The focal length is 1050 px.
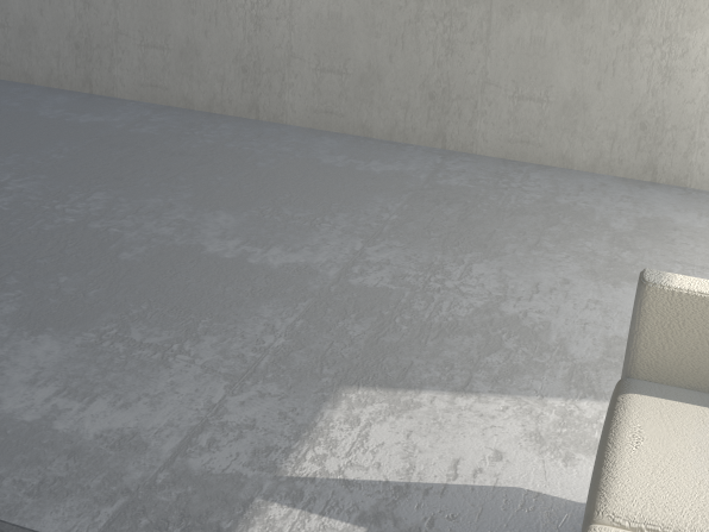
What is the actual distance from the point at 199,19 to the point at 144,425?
3.13 meters

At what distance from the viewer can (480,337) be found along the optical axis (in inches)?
131

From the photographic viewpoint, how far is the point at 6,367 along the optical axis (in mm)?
2952

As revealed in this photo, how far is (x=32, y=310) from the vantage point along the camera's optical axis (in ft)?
10.8

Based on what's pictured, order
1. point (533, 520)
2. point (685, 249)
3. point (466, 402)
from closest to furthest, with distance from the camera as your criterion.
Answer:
point (533, 520), point (466, 402), point (685, 249)

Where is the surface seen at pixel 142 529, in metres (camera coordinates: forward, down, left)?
(2.35, 0.58, 0.47)

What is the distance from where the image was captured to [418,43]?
503cm

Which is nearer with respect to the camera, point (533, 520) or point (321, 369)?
point (533, 520)

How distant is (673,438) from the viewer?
6.98 ft

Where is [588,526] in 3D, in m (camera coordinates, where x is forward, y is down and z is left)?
(1.89, 0.45, -0.41)

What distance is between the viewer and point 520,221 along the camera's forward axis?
430 cm

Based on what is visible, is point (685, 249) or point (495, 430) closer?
point (495, 430)

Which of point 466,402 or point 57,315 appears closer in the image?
point 466,402

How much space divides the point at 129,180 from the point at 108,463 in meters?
2.10

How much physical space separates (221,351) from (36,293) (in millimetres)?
710

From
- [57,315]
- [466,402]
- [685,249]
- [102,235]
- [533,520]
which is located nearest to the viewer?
[533,520]

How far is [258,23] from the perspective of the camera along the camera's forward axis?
5.26 m

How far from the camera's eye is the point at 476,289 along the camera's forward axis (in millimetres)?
3657

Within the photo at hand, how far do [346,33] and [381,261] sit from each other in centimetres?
172

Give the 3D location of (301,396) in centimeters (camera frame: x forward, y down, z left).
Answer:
(292, 36, 15)

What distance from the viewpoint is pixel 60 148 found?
480 cm

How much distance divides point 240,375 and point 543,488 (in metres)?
0.90

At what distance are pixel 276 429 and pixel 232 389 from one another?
9.0 inches
